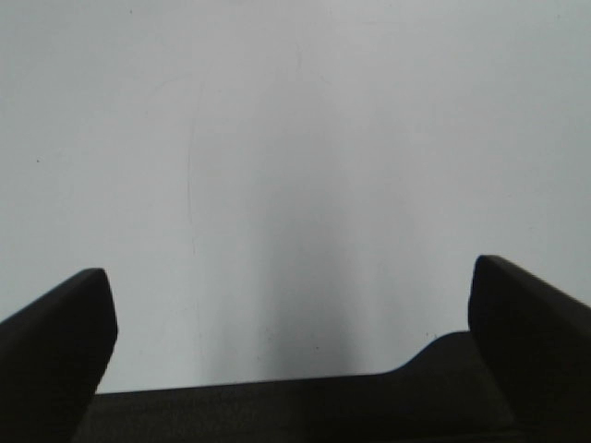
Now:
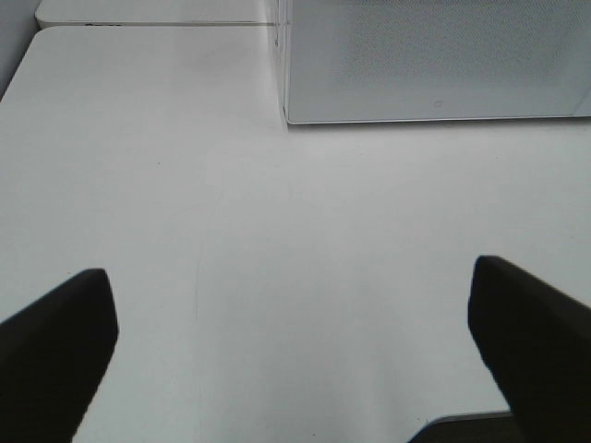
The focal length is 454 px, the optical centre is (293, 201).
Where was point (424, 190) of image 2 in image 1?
[463, 59]
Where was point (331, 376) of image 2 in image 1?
[337, 287]
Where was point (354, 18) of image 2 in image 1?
out of view
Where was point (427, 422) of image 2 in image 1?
[435, 337]
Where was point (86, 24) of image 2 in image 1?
out of view
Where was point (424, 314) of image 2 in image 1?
[445, 219]
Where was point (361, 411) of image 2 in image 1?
[367, 325]
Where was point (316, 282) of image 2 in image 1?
[324, 179]
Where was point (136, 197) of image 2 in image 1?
[103, 58]
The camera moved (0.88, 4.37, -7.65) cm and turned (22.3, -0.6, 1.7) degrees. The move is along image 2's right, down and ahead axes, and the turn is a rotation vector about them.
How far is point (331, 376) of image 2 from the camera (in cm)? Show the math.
In image 1: (337, 287)
Lens distortion: small
With the camera's turn undone = (337, 287) rotated by (-22.3, 0.6, -1.7) degrees = (356, 495)
Shift in y = 495 - 376 = 119 px
Pixels from centre = 495 - 201 = 294 px
Depth = (focal length * move down - pixels from centre * move ahead) / shift = (454 * 4.37 - 294 * (-7.65)) / 119 = (1983.98 - (-2249.1)) / 119 = 4233.08 / 119 = 35.6 cm
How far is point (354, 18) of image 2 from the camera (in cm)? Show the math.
In image 1: out of view, so can't triangulate
Depth ~ 44.2 cm
